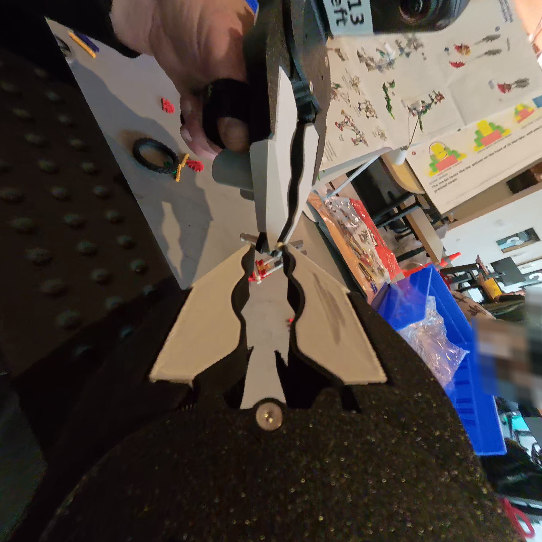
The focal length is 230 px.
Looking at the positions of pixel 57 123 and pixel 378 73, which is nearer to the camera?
pixel 57 123

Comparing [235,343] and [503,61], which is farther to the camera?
[503,61]

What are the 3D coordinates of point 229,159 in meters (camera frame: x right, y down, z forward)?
(-0.028, -0.075, 0.152)

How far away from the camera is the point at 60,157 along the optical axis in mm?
165

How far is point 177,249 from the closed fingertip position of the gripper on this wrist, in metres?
0.116

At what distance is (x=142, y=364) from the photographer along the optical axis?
0.066 meters

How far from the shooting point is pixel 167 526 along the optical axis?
0.123 feet

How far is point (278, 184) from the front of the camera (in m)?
0.132

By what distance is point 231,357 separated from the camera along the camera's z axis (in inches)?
2.71

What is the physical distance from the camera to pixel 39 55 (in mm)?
185

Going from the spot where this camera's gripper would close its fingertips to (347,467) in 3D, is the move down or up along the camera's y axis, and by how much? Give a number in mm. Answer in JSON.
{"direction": "down", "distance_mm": 53}

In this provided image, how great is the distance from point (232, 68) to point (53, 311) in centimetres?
17.4

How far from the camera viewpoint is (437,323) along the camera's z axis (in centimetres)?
46.8

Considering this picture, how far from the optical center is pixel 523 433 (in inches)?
134.45

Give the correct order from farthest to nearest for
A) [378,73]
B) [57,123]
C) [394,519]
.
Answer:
1. [378,73]
2. [57,123]
3. [394,519]

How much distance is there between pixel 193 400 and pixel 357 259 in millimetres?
459

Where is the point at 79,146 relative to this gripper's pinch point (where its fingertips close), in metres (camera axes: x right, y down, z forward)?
(-0.150, -0.082, 0.024)

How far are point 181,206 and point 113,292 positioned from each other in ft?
0.412

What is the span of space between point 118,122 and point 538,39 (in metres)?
7.079

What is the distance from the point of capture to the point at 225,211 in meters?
0.290

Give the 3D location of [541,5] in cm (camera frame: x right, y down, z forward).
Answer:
(464.0, -455.3, 390.4)

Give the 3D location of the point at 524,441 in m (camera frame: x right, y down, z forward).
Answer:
(3.813, 2.568, 3.422)

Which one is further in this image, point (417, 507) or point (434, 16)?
point (434, 16)

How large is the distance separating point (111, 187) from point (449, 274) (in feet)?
19.794

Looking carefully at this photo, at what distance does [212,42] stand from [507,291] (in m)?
6.829

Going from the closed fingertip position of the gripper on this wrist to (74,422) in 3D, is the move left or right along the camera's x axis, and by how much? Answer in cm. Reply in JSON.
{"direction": "left", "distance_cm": 4.7}

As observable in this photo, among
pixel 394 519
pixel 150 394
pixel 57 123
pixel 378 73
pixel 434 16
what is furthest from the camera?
pixel 378 73
